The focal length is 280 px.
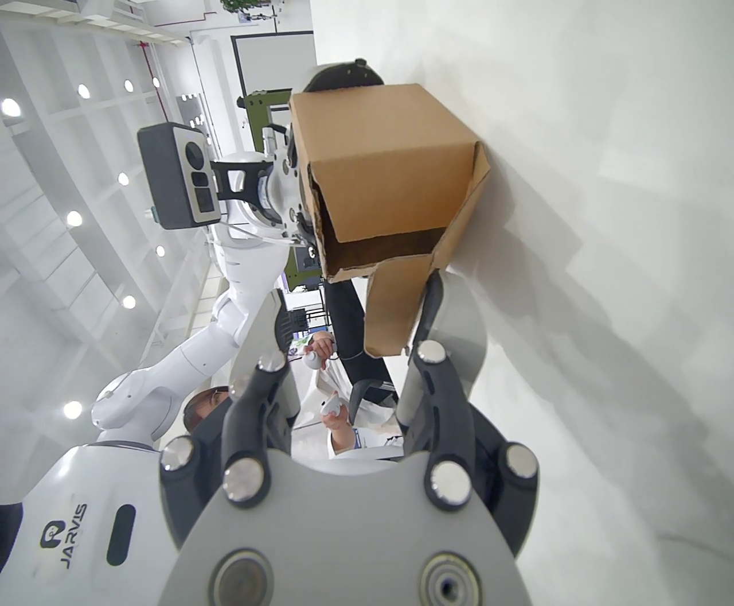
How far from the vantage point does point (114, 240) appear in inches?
171.84

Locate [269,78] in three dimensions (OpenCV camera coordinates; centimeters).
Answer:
(-43.1, -99.6, 126.4)

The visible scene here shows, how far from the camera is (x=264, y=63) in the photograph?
1.225 meters

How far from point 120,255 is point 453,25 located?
5.943 m

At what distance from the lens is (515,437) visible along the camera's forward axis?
147 mm

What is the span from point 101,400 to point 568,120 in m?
0.743

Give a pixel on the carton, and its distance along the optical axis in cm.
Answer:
[383,171], 11.9 cm

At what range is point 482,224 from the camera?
0.139 meters

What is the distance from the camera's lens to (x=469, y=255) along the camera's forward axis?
156 mm

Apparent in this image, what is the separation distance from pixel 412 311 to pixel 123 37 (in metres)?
7.457

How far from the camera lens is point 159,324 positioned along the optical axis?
16.158 feet

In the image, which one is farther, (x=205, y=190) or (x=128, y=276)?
(x=128, y=276)

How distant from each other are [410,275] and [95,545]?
50.1 cm

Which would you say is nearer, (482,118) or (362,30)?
(482,118)

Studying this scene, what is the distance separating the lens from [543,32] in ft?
0.270

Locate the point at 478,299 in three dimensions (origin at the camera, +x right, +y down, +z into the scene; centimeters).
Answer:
(6.8, 0.6, 15.7)

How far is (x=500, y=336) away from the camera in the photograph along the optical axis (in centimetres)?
14.2

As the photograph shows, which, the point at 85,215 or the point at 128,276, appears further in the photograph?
the point at 128,276
